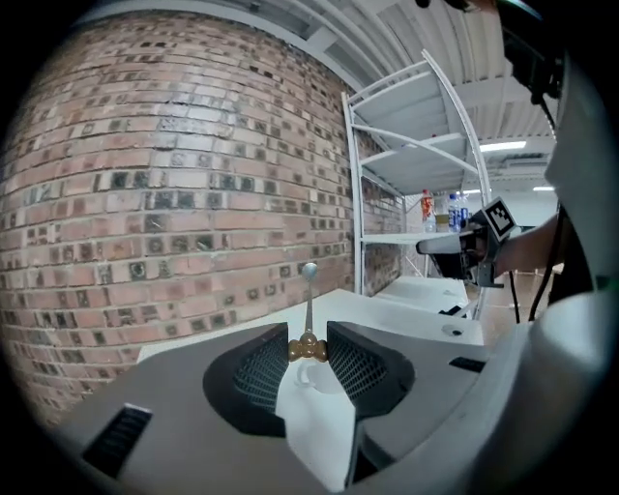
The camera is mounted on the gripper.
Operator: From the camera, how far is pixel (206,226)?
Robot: 36.4cm, roughly.
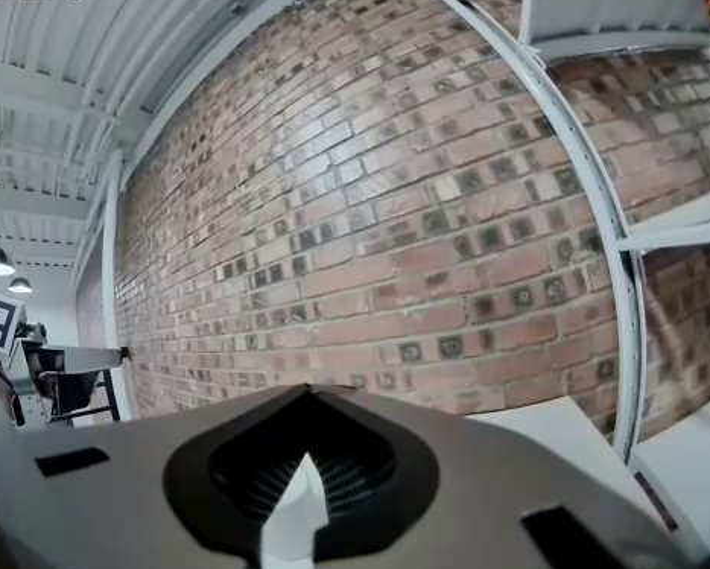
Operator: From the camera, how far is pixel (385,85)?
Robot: 47.9cm, roughly.
